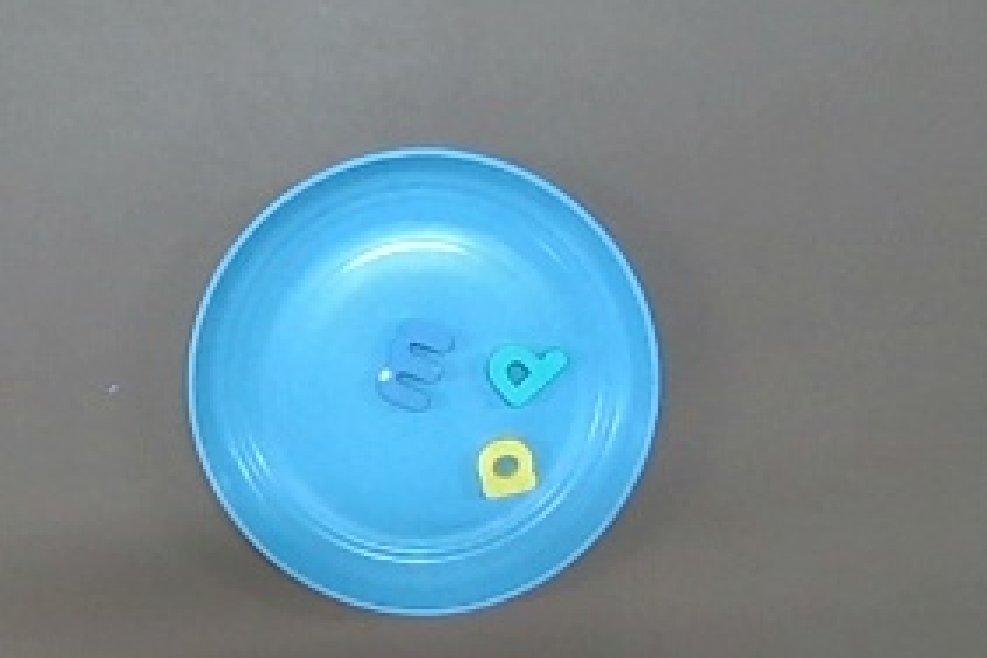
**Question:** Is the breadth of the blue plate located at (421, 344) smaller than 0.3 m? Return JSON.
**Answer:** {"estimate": true}

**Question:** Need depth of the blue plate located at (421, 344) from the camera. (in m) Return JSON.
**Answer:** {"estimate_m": 0.583}

